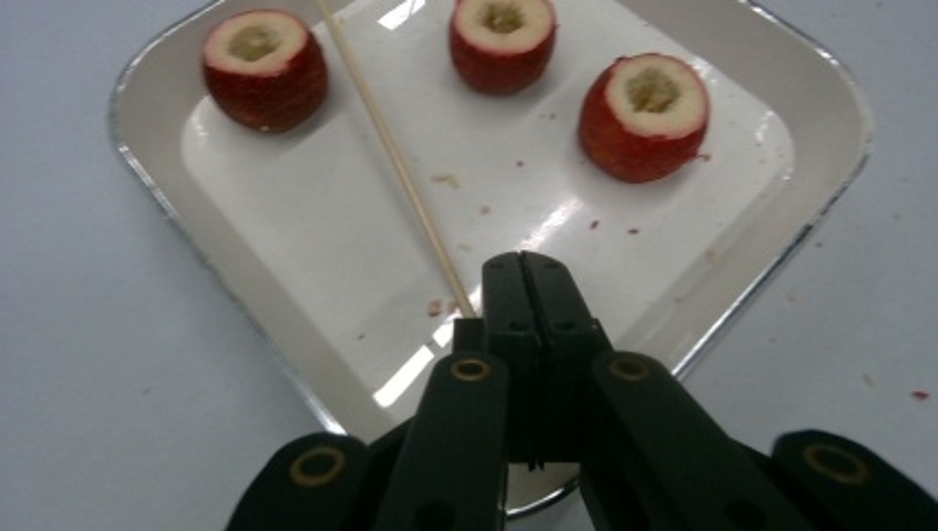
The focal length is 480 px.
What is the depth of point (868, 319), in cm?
11.6
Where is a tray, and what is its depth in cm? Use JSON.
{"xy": [284, 204], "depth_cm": 12.5}
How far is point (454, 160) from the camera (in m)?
0.129
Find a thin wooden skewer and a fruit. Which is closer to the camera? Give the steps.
Thin wooden skewer: pixel (372, 107), depth: about 13.7 cm
Fruit: pixel (264, 74), depth: about 11.6 cm
Compare the depths: 11.6 < 13.7
Answer: fruit
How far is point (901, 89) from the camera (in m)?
0.142
